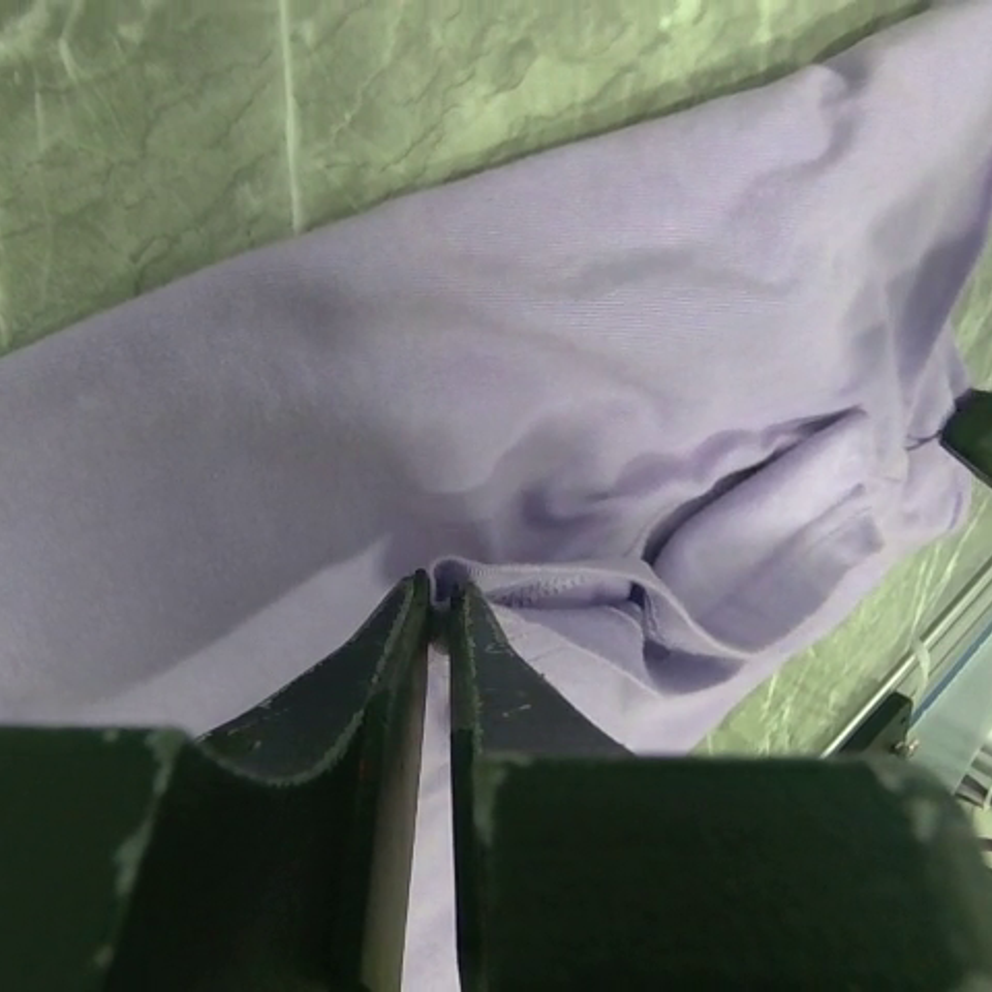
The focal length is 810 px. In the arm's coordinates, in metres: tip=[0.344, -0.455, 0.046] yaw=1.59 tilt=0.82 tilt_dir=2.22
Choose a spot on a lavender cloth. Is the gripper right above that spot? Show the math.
Lavender cloth: pixel (633, 377)
Spot straight below the gripper: (375, 554)
Error right in the picture ~ 0.063 m
Error up in the picture ~ 0.028 m
Picture right, in the arm's axes = (cos(yaw), sin(yaw)) = (cos(1.59), sin(1.59)) = (-0.019, 1.000)
Picture up, in the arm's axes = (-sin(yaw), cos(yaw)) = (-1.000, -0.019)
Move = error right * picture right + error up * picture up = 0.063 * (-0.019, 1.000) + 0.028 * (-1.000, -0.019) = (-0.029, 0.062) m
Goal = tip + move = (0.344, -0.455) + (-0.029, 0.062) = (0.315, -0.393) m
Length of the move = sqrt((-0.029)**2 + 0.062**2) = 0.068 m
Lined up (within 0.02 m)? 0.068 >= 0.02, so no
